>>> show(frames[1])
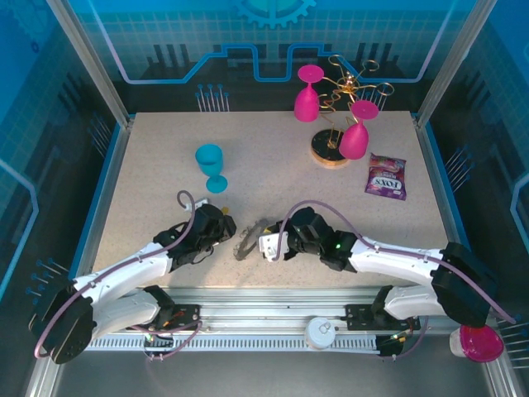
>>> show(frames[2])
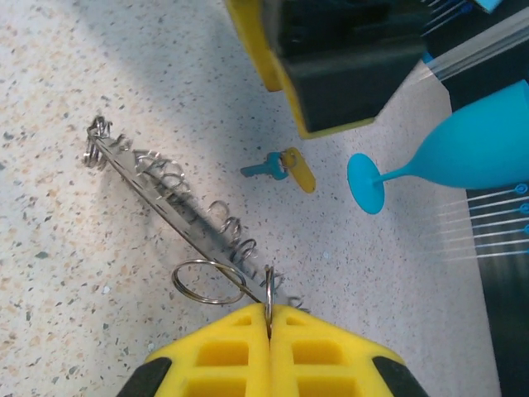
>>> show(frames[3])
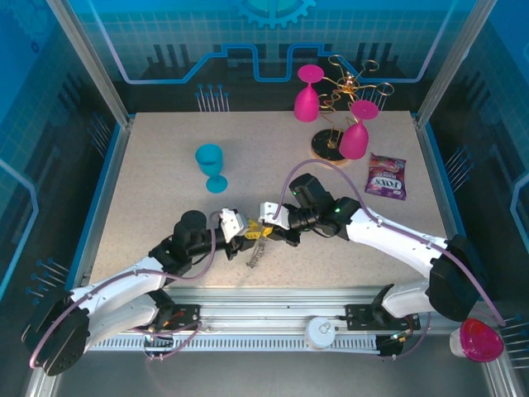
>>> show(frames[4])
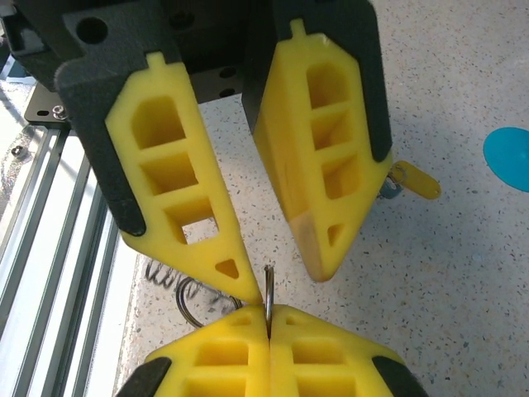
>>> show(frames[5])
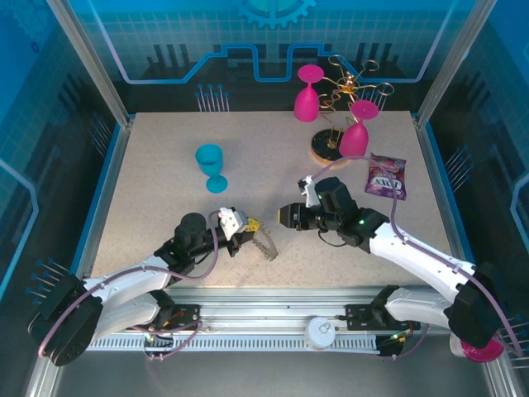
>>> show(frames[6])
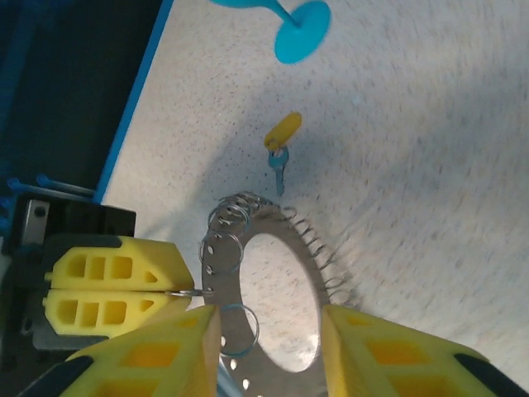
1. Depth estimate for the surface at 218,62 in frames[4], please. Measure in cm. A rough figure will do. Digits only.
11
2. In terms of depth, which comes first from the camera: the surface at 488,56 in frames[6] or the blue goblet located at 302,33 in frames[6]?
surface at 488,56 in frames[6]
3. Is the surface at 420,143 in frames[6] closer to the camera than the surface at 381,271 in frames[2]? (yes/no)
Yes
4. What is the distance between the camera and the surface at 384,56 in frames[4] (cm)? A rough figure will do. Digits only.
37
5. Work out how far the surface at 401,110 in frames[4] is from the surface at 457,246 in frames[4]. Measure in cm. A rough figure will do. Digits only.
15
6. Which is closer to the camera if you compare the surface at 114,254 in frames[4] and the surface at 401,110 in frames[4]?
surface at 114,254 in frames[4]
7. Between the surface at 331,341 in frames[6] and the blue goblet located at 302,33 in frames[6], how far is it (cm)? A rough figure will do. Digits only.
35
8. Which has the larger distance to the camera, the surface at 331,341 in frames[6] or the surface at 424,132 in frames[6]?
surface at 424,132 in frames[6]
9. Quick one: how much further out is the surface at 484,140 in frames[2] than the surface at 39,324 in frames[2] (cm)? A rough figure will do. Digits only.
11
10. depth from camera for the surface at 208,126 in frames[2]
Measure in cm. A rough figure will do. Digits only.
25
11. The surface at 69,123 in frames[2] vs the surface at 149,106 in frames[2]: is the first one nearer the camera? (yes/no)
Yes
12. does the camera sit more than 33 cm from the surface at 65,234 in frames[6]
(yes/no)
No
